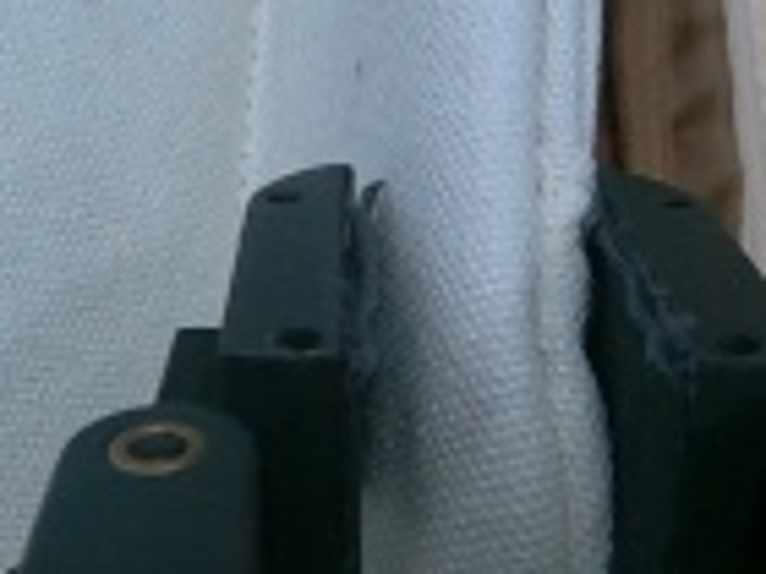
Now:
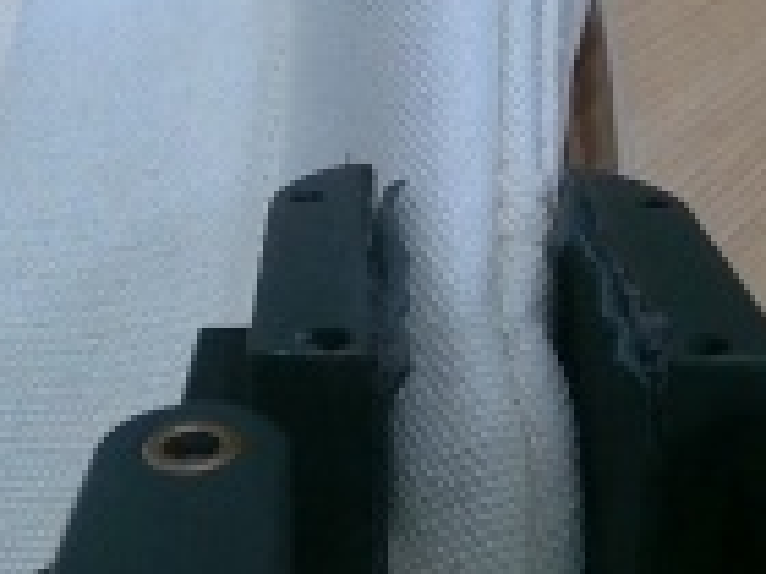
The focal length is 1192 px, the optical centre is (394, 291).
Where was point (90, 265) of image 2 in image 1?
hidden
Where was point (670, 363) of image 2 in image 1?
on the gripper
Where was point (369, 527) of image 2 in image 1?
on the gripper
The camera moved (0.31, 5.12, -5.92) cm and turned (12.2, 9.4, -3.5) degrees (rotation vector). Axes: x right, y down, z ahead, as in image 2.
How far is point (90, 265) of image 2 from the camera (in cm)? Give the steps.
Match in image 1: hidden, so can't triangulate
Estimated depth ≈ 18.6 cm
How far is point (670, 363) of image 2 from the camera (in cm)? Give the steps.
Match in image 1: it moves with the camera, so can't triangulate
Estimated depth ≈ 8.2 cm
